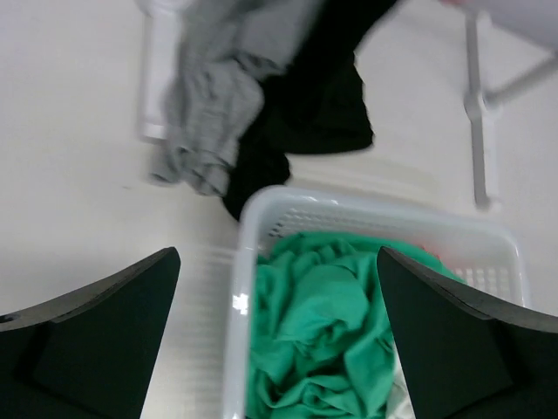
how far apart the spot at x=59, y=86 and the spot at x=493, y=359
(in millimeters) Roughly is fine.
Answer: About 432 millimeters apart.
Which one's further back, the spot at x=175, y=122 or the spot at x=335, y=371?
Answer: The farther one is the spot at x=175, y=122.
Based on this photo, what's the distance between the spot at x=352, y=260 and the spot at x=415, y=321? (in millimeters) Roughly is fine.
Answer: My estimate is 196 millimeters.
Estimate the distance that separates the spot at x=335, y=371 and the spot at x=175, y=122. (in millimeters) Roughly is fine.
Answer: Estimated: 288 millimeters.
the depth at the spot at x=415, y=321? (in millimeters) Roughly is fine.
Answer: I'd say 109 millimeters.
